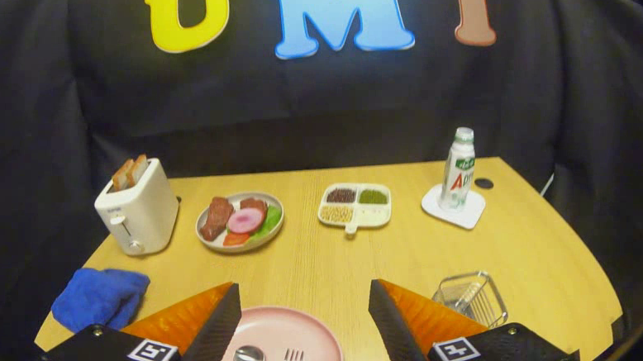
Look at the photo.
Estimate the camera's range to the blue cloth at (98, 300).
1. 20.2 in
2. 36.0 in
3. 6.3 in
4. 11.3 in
4
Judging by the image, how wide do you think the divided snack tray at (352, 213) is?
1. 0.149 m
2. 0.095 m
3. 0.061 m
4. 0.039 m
1
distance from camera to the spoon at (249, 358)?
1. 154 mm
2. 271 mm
2
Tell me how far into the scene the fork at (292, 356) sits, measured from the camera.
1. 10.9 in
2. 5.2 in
1
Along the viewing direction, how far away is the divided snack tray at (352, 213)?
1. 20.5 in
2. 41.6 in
1
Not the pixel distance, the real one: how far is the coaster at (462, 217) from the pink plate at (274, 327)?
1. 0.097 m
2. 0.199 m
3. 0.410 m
3
